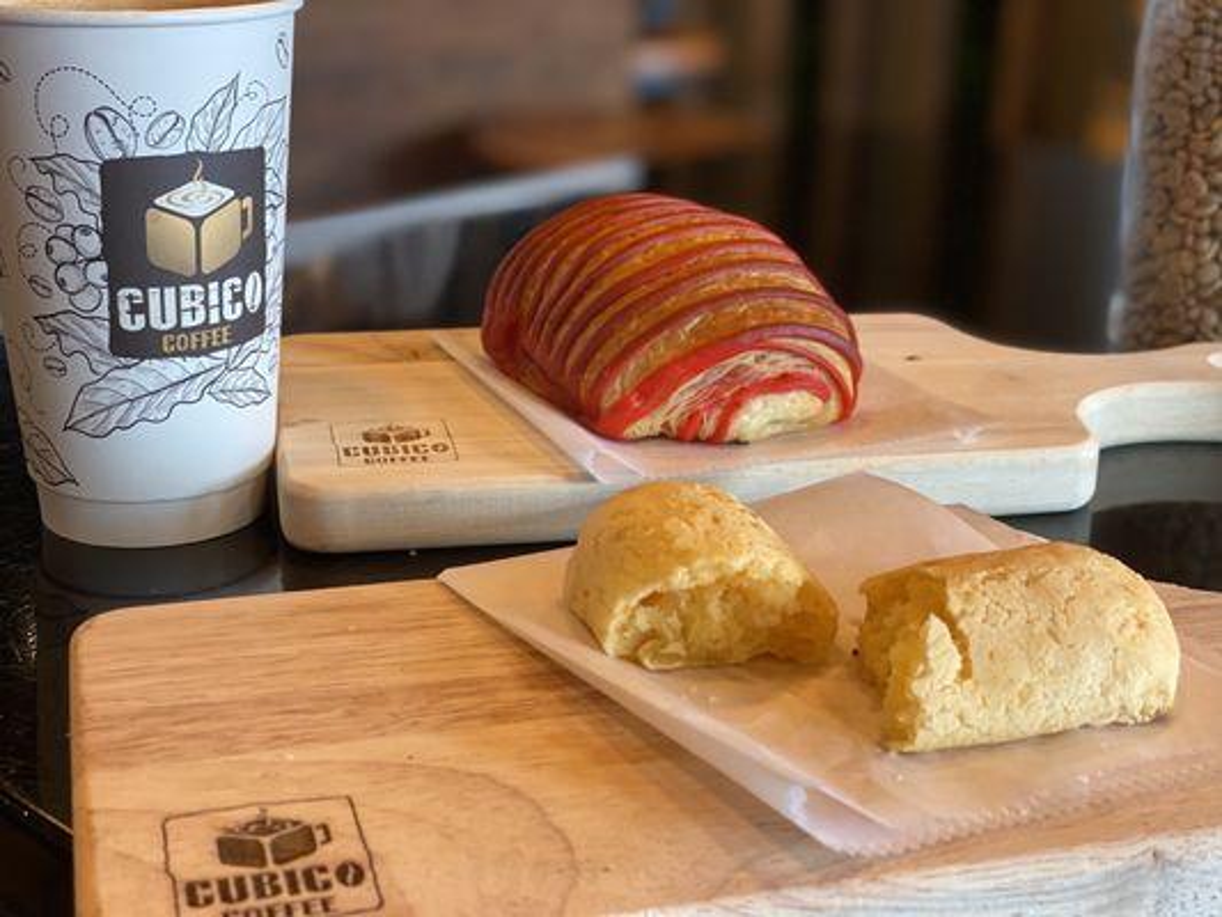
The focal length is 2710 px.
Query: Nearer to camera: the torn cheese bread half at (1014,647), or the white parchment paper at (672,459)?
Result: torn cheese bread half
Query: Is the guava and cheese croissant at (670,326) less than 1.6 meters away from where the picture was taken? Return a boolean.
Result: true
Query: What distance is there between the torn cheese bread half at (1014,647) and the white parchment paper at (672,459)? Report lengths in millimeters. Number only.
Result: 178
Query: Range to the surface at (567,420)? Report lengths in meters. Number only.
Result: 0.816
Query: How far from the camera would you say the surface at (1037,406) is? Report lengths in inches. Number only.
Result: 33.3
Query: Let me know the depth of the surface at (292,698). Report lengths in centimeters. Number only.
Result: 66.4
